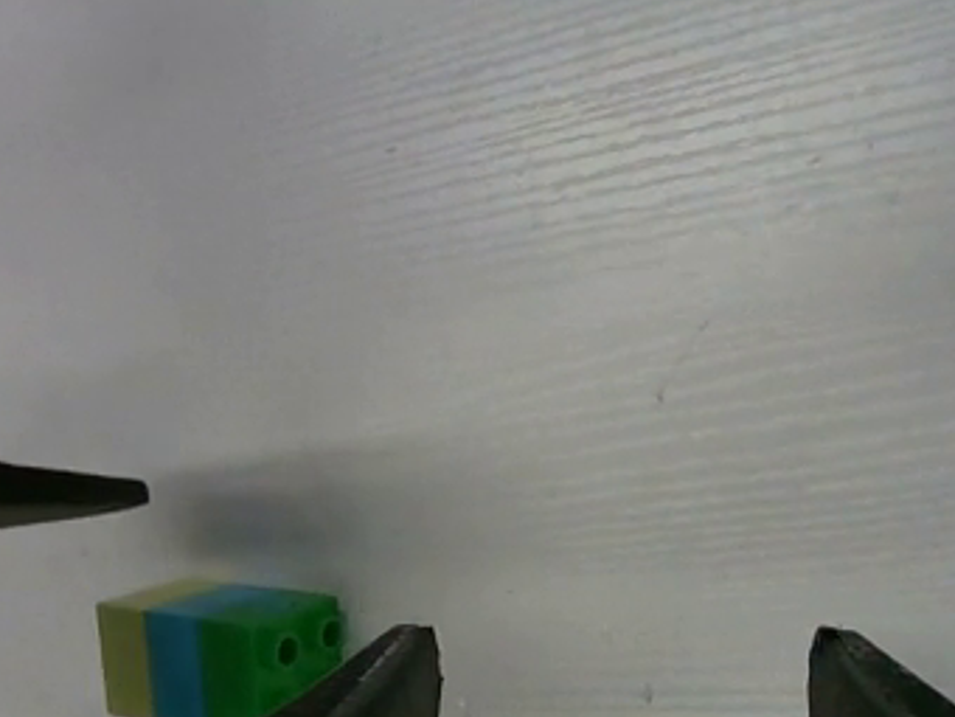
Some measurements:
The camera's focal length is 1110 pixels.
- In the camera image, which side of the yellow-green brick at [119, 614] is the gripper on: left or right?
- right
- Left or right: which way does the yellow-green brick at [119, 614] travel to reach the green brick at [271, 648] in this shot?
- right
